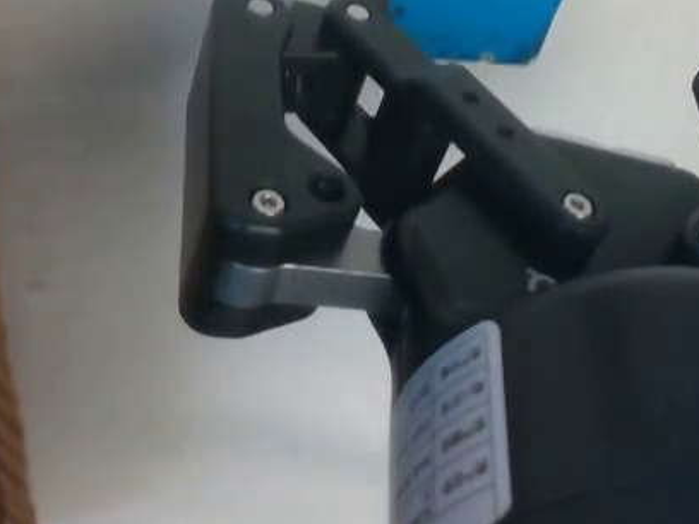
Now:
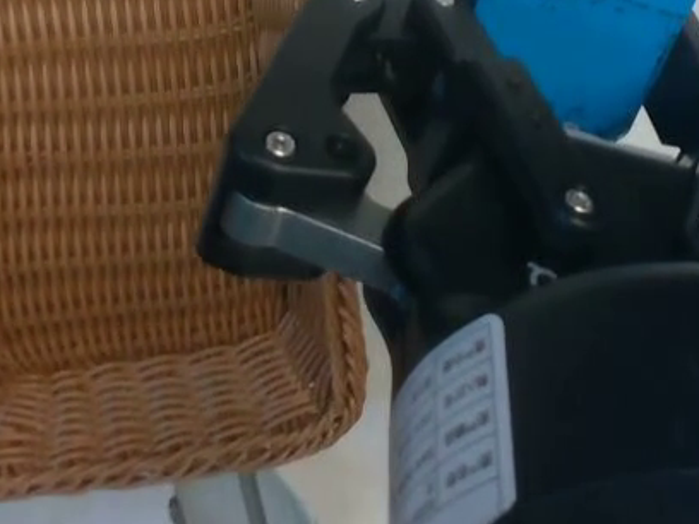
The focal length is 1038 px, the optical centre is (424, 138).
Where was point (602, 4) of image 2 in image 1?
moved
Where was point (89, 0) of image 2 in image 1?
out of view
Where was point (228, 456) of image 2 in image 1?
out of view
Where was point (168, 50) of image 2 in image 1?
out of view
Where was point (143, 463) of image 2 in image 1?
out of view
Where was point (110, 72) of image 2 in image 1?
out of view
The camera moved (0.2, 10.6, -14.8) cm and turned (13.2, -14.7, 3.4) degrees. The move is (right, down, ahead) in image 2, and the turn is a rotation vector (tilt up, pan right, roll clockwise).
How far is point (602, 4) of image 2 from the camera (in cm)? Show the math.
Match in image 1: it moved, so can't triangulate
Depth ≈ 21.1 cm
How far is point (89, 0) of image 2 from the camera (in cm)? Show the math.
Match in image 1: out of view, so can't triangulate
Depth ≈ 40.6 cm
